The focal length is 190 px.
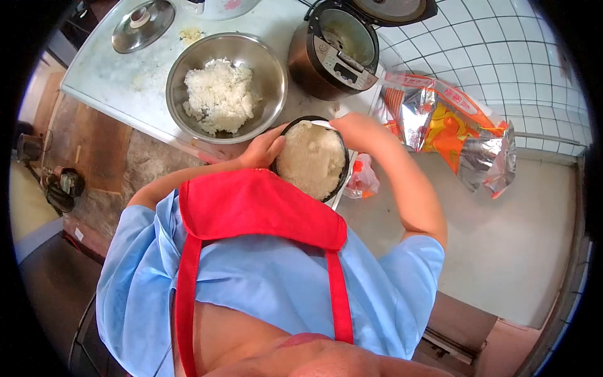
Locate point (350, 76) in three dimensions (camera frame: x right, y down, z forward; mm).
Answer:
(108, -265, 373)

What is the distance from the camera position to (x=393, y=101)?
2.056 feet

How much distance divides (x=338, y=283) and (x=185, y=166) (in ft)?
4.056

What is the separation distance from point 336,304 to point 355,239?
0.097 meters

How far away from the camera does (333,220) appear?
0.844 ft

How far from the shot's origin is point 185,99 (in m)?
0.351

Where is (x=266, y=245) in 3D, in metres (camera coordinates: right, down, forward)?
(-0.039, 0.055, 0.193)

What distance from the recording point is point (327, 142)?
1.464 ft

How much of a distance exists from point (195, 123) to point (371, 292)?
476mm

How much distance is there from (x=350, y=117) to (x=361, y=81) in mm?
179

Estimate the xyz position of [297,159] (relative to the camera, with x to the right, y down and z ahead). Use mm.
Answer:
(-13, -73, 424)

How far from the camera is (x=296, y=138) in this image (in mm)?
414

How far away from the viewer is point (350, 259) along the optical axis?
0.220 metres

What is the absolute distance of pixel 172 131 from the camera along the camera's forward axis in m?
0.389

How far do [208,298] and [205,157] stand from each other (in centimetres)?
38.2

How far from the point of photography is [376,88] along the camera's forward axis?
2.123ft

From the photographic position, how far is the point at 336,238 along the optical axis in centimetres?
23.0
